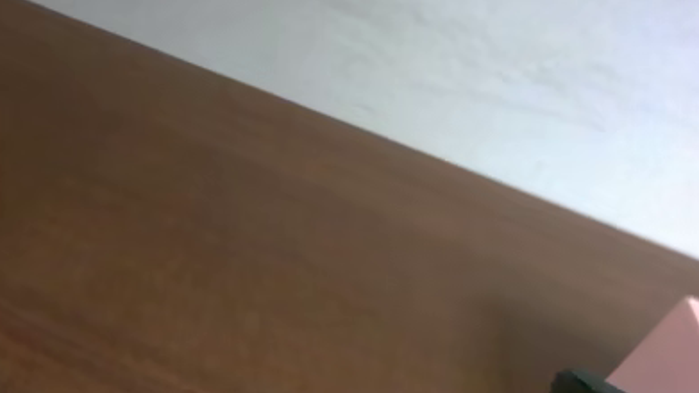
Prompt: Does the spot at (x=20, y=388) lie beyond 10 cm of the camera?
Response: yes

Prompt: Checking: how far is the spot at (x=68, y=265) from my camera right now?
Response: I'd estimate 34.3 cm.

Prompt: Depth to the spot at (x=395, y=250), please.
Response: I'd estimate 48.1 cm.

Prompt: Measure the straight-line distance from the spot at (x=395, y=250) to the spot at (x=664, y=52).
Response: That's roughly 31.9 cm.

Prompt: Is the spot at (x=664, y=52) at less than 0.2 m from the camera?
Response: no

